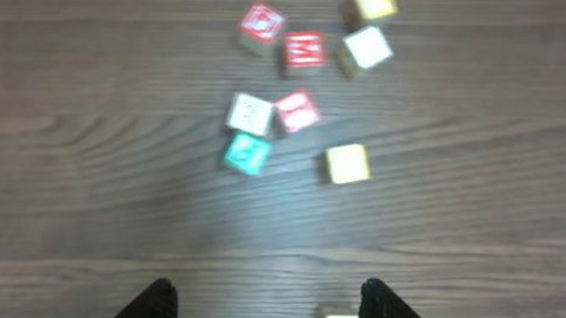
Is it the point at [218, 290] or the point at [497, 134] that's farther from the camera?
Answer: The point at [497, 134] lies farther out.
Estimate depth: the point at [42, 41]. Use cm. Round it.
Answer: Roughly 33 cm.
Where along the depth axis is the point at [60, 201], counting from the camera in cm? Round it.
Answer: Approximately 32 cm.
The point at [321, 159]: more than 20 cm from the lens or not? (Y/N)
Answer: Y.
